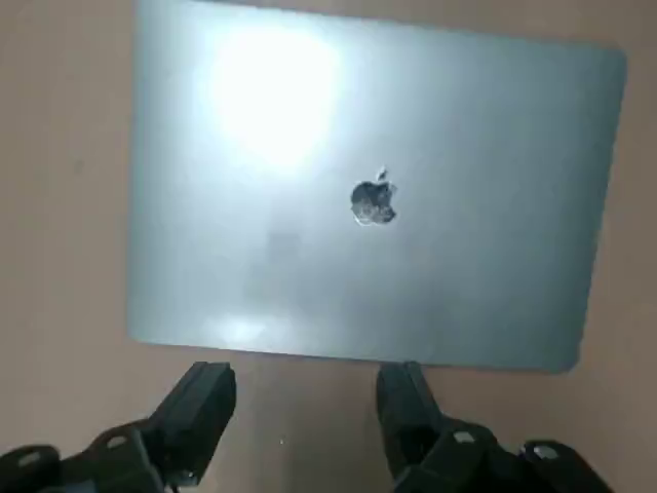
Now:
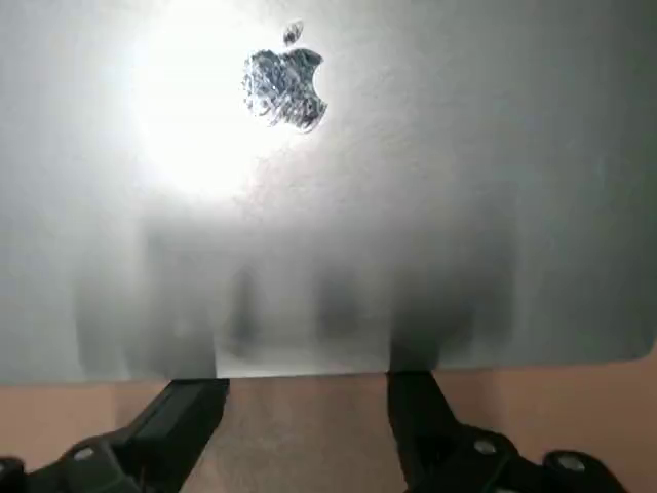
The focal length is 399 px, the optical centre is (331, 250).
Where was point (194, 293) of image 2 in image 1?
out of view
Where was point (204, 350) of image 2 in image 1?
out of view
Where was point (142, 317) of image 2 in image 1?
out of view
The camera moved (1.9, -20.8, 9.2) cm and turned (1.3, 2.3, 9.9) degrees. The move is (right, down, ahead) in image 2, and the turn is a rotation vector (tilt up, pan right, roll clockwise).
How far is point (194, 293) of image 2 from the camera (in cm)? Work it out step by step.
In image 1: out of view, so can't triangulate
Depth by eye ≈ 13.5 cm
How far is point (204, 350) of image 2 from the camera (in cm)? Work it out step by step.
In image 1: out of view, so can't triangulate
Depth by eye ≈ 13.9 cm
